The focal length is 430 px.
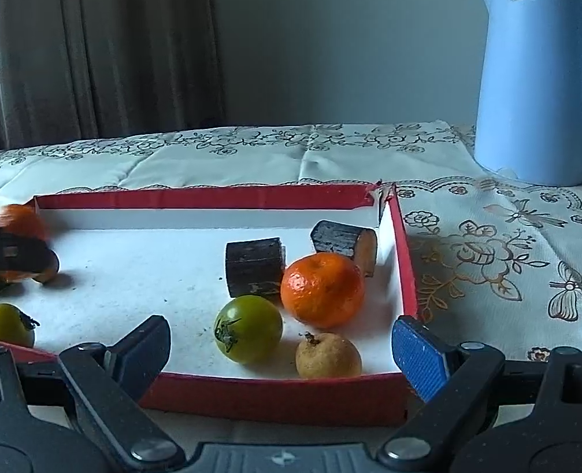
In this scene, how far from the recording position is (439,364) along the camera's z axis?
0.318ft

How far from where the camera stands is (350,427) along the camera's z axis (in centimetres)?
17.3

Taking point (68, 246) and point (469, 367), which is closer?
point (469, 367)

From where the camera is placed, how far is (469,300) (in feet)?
0.809

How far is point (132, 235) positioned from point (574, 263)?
1.124 ft

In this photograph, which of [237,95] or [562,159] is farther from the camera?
[237,95]

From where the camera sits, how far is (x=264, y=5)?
1135 mm

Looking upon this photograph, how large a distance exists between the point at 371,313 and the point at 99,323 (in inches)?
6.37

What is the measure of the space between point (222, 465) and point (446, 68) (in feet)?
3.709

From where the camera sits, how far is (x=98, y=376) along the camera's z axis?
0.077 m

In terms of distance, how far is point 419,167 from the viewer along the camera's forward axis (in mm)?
452

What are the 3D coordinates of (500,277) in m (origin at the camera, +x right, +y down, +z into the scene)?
(0.139, 0.028, 0.263)

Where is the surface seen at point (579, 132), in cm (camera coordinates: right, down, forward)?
(30.1, -10.5, 36.9)

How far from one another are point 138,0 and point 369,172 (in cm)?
99.3

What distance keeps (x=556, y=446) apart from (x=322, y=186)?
0.281 meters

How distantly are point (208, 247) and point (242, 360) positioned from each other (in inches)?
5.14

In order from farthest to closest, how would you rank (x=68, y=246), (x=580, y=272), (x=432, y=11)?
(x=432, y=11) → (x=68, y=246) → (x=580, y=272)

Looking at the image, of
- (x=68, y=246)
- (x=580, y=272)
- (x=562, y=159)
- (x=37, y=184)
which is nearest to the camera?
(x=580, y=272)

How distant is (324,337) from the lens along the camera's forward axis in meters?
0.189

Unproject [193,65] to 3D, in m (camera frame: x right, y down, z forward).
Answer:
(-0.303, -0.535, 1.258)

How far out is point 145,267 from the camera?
11.62 inches

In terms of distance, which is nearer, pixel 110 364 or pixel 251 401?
pixel 110 364

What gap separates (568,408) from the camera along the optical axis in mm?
61
